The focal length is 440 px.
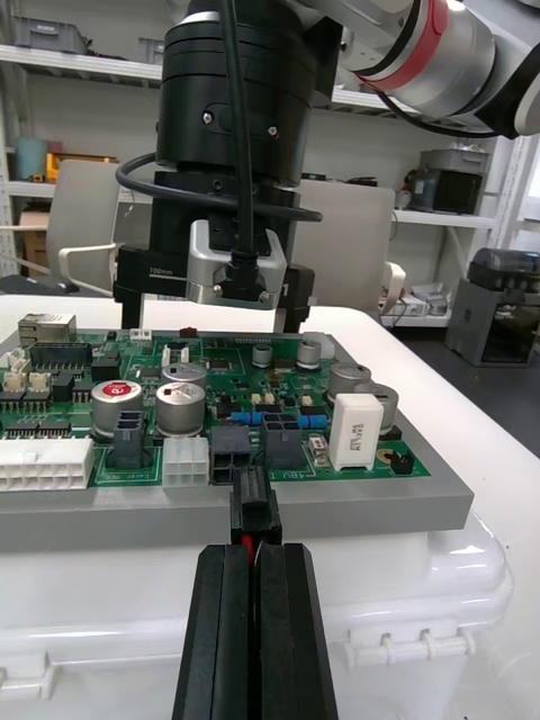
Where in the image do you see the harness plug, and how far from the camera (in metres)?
(253,512), 0.114 metres

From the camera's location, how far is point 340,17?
0.766ft

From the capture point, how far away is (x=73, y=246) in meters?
1.74

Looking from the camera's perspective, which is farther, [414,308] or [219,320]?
[414,308]

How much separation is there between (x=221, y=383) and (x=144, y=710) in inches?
5.15

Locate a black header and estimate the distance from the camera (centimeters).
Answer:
(241,441), 14.4 centimeters

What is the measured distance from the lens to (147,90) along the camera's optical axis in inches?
100.80

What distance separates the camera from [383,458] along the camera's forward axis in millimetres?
157

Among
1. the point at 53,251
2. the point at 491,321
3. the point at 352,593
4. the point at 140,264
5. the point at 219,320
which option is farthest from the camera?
the point at 491,321

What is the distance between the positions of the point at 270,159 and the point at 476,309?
2.76 metres

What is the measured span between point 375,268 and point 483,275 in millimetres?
1147

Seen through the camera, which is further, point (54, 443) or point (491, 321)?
point (491, 321)

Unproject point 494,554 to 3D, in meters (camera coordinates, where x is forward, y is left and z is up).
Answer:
(0.171, -0.089, -0.077)

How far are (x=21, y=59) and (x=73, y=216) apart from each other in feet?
3.24

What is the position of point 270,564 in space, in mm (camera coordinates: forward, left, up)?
(98, -1, -46)

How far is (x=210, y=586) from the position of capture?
0.09 metres

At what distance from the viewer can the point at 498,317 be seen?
103.67 inches

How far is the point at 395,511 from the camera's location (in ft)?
0.46

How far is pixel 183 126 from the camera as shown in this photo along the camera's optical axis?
8.78 inches
